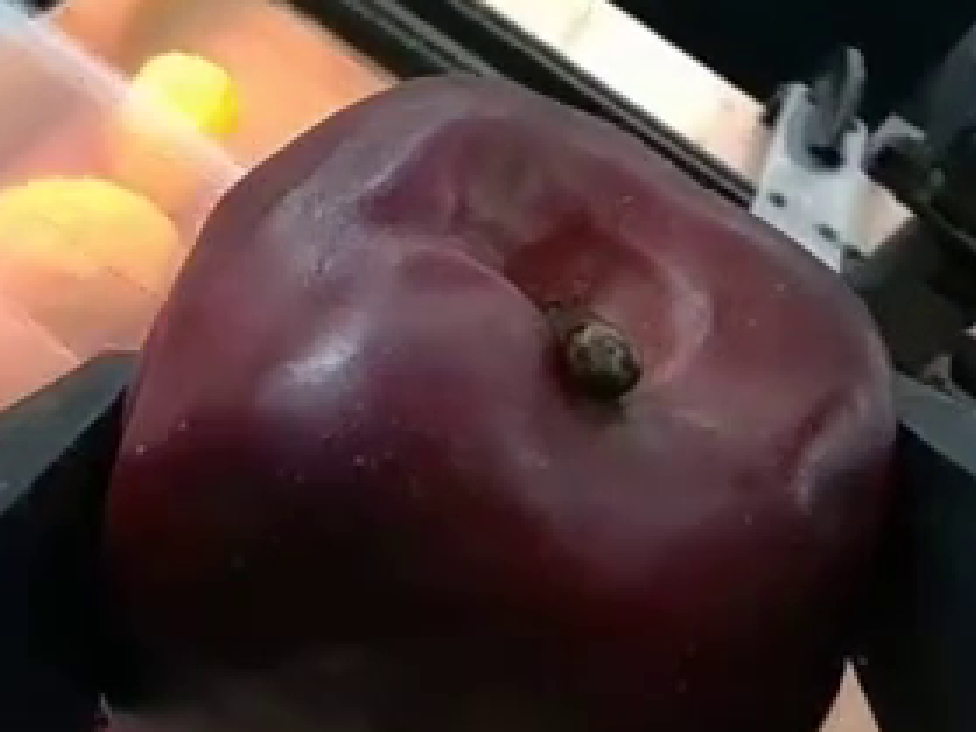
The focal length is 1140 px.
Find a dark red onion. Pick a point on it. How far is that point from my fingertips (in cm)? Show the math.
Where the fingertips would meet: pixel (477, 411), depth: about 11.0 cm
Dark red onion: pixel (498, 457), depth: about 7.5 cm
Forward = object depth - fingertip depth = 7.5 - 11.0 = -3.5 cm
Right of the fingertips: about -0.2 cm
Down from the fingertips: about -0.3 cm
Total distance = sqrt(forward^2 + right^2 + down^2) = sqrt((-3.5)^2 + (-0.2)^2 + (-0.3)^2) = 3.5 cm
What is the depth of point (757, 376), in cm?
8.4
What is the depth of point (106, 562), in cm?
8.6
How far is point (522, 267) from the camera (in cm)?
8.8
